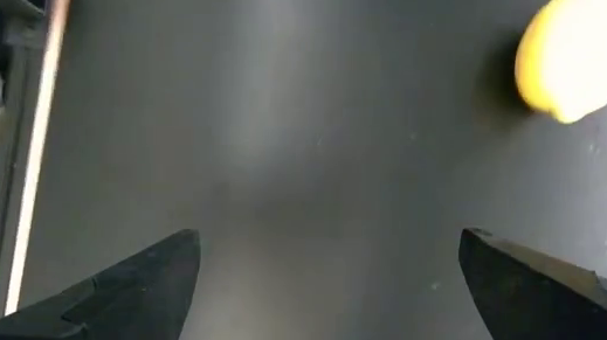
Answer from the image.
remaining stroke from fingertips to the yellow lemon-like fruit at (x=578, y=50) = 6.0 in
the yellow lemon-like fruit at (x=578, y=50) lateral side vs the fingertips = right
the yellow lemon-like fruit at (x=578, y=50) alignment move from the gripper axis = 6.3 in to the right / 2.1 in up
